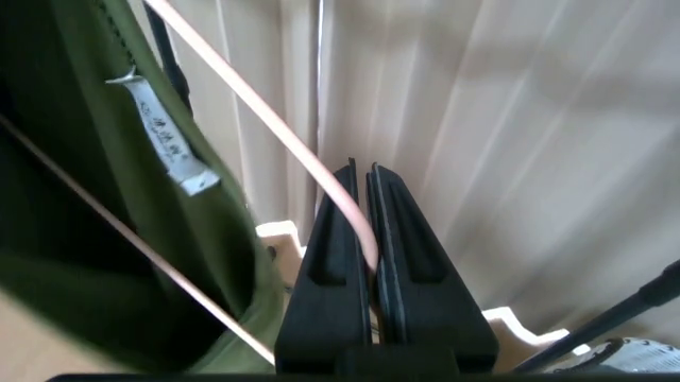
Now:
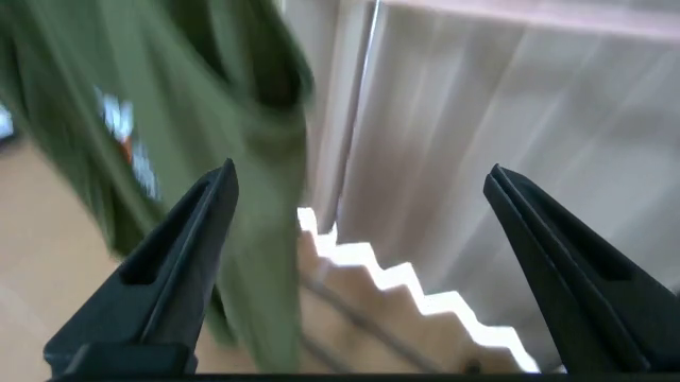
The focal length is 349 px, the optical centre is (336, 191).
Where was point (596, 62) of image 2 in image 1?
[556, 35]
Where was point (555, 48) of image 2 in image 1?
[513, 26]
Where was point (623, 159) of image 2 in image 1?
[593, 126]
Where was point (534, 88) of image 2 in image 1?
[498, 69]
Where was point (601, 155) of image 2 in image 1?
[572, 125]
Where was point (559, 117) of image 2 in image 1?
[526, 94]
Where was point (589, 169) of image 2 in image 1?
[561, 140]
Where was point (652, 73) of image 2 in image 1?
[612, 39]
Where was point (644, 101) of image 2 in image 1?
[607, 67]
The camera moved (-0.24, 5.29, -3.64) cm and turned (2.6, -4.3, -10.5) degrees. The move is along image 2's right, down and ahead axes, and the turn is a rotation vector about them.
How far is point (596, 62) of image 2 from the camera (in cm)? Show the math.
In image 1: (556, 35)
Lens distortion: small
Corrected for the turn = (556, 35) rotated by (-2.6, 4.3, 10.5) degrees = (615, 92)
Disparity in y = 92 - 62 = 30 px
Pixels from centre = 92 - 191 = -99 px
Depth = (focal length * move down - pixels from centre * move ahead) / disparity = (349 * 5.29 - (-99) * (-3.64)) / 30 = (1846.21 - 360.36) / 30 = 1485.85 / 30 = 49.5 cm
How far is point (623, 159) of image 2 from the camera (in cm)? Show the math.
In image 1: (593, 126)
Lens distortion: small
Corrected for the turn = (593, 126) rotated by (-2.6, 4.3, 10.5) degrees = (641, 192)
Disparity in y = 192 - 159 = 33 px
Pixels from centre = 192 - 191 = 1 px
Depth = (focal length * move down - pixels from centre * move ahead) / disparity = (349 * 5.29 - 1 * (-3.64)) / 33 = (1846.21 - (-3.64)) / 33 = 1849.85 / 33 = 56.1 cm
